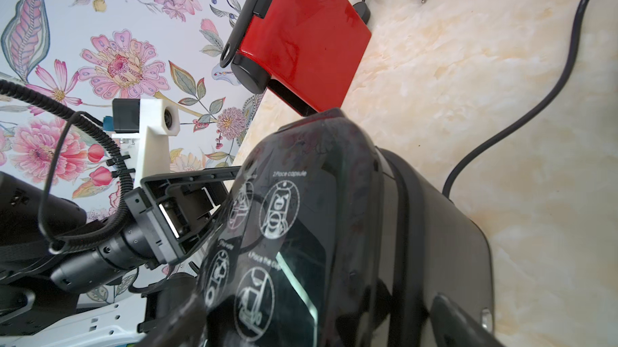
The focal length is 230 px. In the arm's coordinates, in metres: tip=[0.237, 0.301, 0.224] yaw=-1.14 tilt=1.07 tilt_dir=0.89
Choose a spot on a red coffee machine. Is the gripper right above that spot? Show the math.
Red coffee machine: at (295, 47)
Going straight down, the gripper lands at: (319, 310)
Error right in the picture ≈ -0.113 m
Error up in the picture ≈ 0.335 m
Picture right, in the arm's axes = (cos(yaw), sin(yaw)) = (cos(-1.14), sin(-1.14)) = (0.418, -0.909)
Picture up, in the arm's axes = (-sin(yaw), cos(yaw)) = (0.909, 0.418)
Move = error right · picture right + error up · picture up = -0.113 · (0.418, -0.909) + 0.335 · (0.909, 0.418) = (0.257, 0.243) m
Goal = tip + move = (0.237, 0.301) + (0.257, 0.243) = (0.494, 0.544) m
Length of the move = √(0.257² + 0.243²) = 0.354 m
Lined up (within 0.02 m)? 0.354 ≥ 0.02, so no
